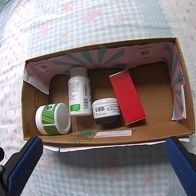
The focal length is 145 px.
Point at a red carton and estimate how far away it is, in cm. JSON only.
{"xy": [126, 96], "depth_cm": 27.6}
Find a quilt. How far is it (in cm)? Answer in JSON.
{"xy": [103, 7], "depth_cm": 36.4}
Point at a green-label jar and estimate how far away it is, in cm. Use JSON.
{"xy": [52, 115], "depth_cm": 27.3}
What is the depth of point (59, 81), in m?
0.353
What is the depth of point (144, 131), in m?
0.240
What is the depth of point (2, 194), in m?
0.045
